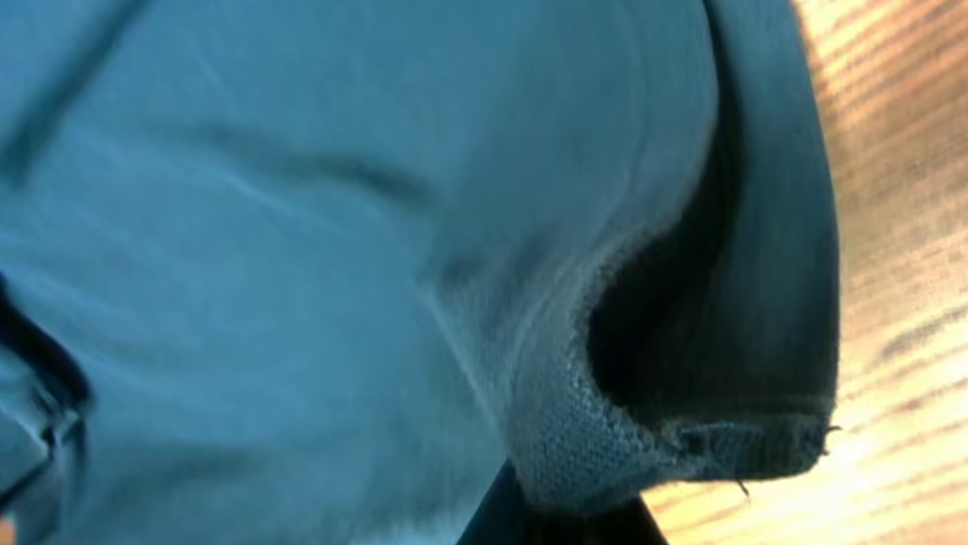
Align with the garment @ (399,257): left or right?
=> Left.
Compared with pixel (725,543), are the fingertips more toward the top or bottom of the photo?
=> Top.
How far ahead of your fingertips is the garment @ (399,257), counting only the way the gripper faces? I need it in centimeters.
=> Approximately 12.5 cm.
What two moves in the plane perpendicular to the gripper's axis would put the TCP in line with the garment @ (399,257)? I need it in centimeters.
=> Left 6.2 cm, down 2.1 cm.
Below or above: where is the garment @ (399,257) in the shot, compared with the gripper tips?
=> Above.
